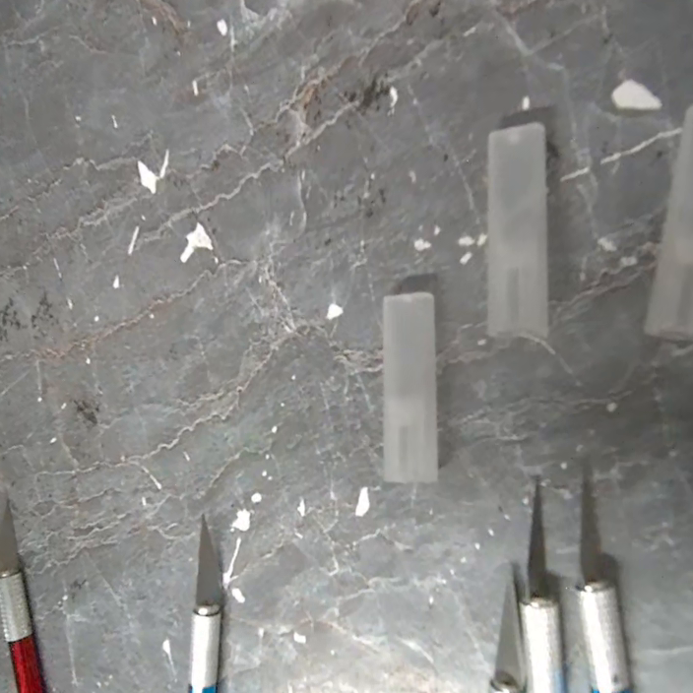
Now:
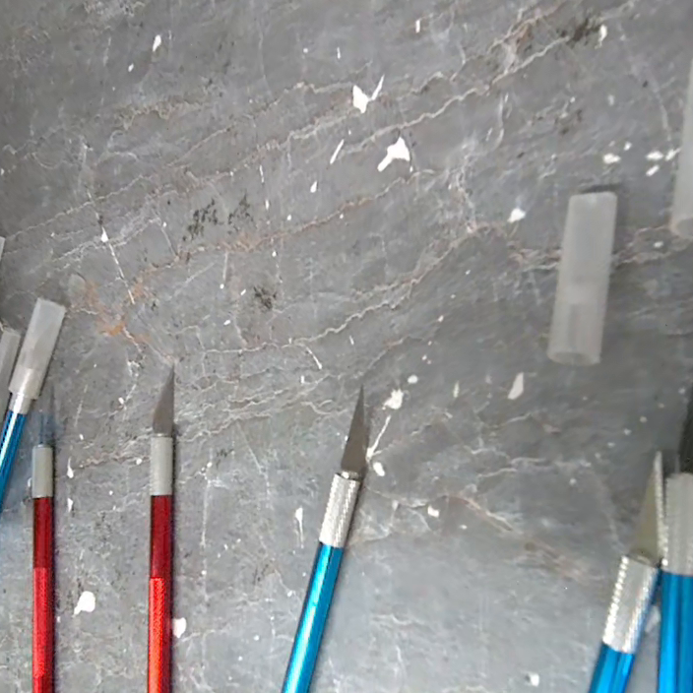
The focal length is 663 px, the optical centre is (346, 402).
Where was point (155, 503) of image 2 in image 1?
[15, 648]
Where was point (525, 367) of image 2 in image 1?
[367, 481]
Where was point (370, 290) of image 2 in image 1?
[196, 400]
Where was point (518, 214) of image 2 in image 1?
[335, 309]
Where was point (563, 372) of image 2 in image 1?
[405, 487]
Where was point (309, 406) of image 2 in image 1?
[156, 530]
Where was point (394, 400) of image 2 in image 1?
[241, 520]
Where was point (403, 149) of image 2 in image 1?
[203, 236]
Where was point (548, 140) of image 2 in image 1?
[354, 224]
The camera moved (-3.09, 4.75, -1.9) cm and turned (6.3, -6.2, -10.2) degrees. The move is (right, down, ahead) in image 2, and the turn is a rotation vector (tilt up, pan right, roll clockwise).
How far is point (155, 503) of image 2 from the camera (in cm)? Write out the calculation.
Match in image 1: (15, 648)
Lens distortion: small, but non-square pixels can throw off triangulation
Depth by eye ≈ 24.1 cm
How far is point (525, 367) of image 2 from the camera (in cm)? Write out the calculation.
Match in image 1: (367, 481)
Lens distortion: small
With the camera's turn undone = (367, 481) rotated by (-6.3, 6.2, 10.2) degrees = (419, 566)
Disparity in y = 566 − 367 = 199 px
Pixels from centre = 566 − 402 = 164 px
Depth = (focal length × move down − pixels from centre × move ahead) / disparity = (663 × 4.75 − 164 × (-1.9)) / 199 = (3149.25 − (-311.6)) / 199 = 3460.85 / 199 = 17.4 cm
